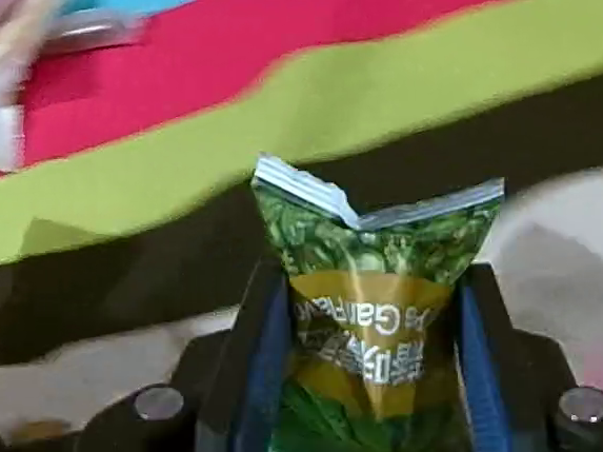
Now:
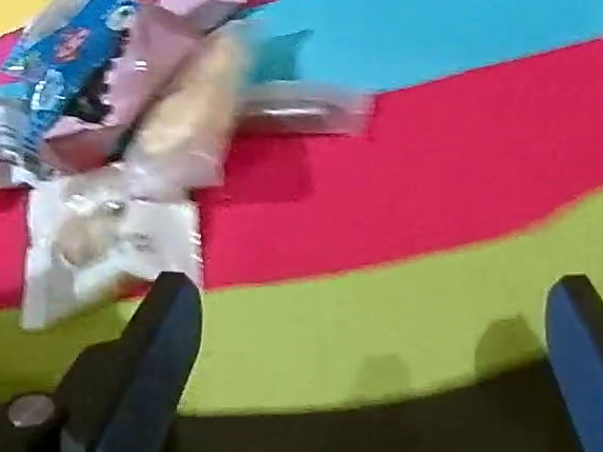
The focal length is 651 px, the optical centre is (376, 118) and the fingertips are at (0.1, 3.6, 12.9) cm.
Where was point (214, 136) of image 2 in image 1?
[27, 48]
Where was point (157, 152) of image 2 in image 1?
out of view
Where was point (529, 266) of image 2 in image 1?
[250, 119]
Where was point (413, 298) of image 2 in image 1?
[161, 153]
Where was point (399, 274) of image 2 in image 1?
[153, 137]
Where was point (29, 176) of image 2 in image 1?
out of view
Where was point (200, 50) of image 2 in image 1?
out of view
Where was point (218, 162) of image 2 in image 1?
[25, 64]
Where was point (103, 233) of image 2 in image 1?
out of view
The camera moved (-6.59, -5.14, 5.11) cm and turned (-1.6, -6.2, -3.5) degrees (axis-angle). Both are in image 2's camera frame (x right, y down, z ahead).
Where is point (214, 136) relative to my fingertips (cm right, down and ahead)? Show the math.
Same point in image 1: (27, 48)
Lens distortion: too large to triangulate
Depth by eye ≈ 21.0 cm
Right of the camera = (x - centre x) · depth / focal length = (214 - 376) · 21.0 / 651 = -5.2 cm
Down from the camera = (y - centre y) · depth / focal length = (136 - 118) · 21.0 / 651 = 0.6 cm
From the fingertips = (right, down, depth) - fingertips = (-5.2, 0.6, 21.0) - (0.1, 3.6, 12.9) = (-5.3, -3.0, 8.1) cm
Would the fingertips close on that exact spot? no
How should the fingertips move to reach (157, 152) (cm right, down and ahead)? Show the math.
Same point in image 1: out of view, so can't triangulate
Depth by eye ≈ 21.2 cm
Right of the camera ≈ -7.4 cm
Down from the camera ≈ 1.2 cm
From the fingertips = (right, down, depth) - fingertips = (-7.4, 1.2, 21.2) - (0.1, 3.6, 12.9) = (-7.5, -2.4, 8.3) cm
Would the fingertips close on that exact spot? no
